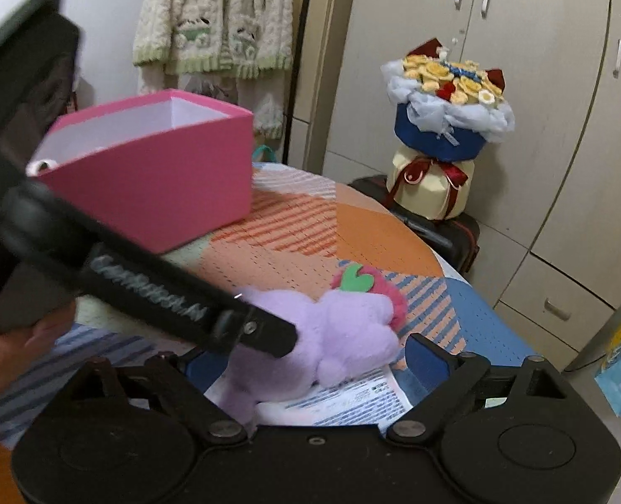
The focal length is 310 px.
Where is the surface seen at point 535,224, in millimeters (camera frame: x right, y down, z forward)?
(588, -82, 663)

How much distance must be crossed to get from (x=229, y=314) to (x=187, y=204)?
0.623 feet

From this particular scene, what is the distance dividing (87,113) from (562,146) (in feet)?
3.029

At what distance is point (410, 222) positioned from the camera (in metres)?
0.673

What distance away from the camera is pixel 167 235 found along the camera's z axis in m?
0.260

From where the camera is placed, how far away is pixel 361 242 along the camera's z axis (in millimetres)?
334

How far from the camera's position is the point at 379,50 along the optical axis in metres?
0.744

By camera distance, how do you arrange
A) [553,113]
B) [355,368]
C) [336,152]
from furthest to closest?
[336,152], [553,113], [355,368]

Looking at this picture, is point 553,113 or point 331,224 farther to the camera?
point 553,113

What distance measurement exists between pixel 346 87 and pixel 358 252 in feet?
2.464

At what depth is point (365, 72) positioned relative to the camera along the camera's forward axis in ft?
2.634

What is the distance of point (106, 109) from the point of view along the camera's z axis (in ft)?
1.008

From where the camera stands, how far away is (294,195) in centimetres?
38.7

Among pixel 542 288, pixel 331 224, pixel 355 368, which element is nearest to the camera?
pixel 355 368

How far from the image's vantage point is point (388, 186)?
73.4 centimetres

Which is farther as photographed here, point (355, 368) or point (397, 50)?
point (397, 50)

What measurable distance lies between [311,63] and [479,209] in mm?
793

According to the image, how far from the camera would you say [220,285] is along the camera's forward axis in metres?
0.249

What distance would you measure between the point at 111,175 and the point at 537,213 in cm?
86.7

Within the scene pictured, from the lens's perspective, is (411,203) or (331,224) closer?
(331,224)

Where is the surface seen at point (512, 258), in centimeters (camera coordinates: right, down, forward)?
(56.6, 1.1, 74.3)

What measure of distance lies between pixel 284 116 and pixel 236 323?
1279 millimetres

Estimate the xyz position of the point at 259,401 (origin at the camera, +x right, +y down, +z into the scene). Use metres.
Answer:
(-0.028, 0.080, 0.152)
